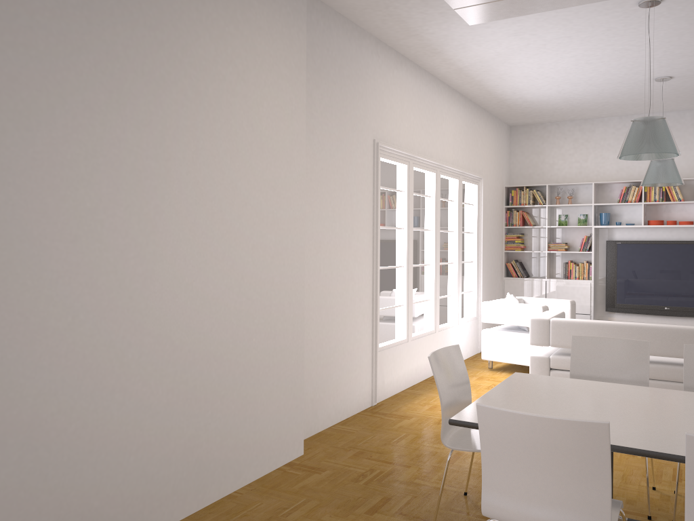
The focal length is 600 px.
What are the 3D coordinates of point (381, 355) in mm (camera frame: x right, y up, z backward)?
(341, -1048, -5878)

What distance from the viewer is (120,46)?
9.67ft

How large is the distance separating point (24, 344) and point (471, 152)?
6.65 metres

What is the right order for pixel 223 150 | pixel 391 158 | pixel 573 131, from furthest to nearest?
pixel 573 131, pixel 391 158, pixel 223 150

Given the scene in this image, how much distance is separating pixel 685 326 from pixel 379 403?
277cm

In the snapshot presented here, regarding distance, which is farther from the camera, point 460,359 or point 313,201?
point 313,201

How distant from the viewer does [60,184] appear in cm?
268

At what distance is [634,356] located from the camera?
152 inches

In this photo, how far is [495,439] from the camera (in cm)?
230

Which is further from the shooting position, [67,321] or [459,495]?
[459,495]

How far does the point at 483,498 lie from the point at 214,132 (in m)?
2.42

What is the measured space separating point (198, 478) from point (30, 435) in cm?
114

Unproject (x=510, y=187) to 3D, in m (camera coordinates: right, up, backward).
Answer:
(2.66, 0.98, -9.76)

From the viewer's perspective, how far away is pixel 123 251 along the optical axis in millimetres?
2972

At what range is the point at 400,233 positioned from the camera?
250 inches

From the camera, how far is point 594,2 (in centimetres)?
442

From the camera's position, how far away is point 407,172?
20.9 ft

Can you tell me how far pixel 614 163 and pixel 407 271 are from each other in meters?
4.66

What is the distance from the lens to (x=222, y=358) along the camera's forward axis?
3612 millimetres

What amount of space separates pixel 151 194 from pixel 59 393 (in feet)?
3.49

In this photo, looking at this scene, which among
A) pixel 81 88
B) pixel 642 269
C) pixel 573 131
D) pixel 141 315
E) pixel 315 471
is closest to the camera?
pixel 81 88

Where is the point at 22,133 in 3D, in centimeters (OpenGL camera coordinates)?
(-136, 48, -252)

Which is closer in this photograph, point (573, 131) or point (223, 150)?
point (223, 150)
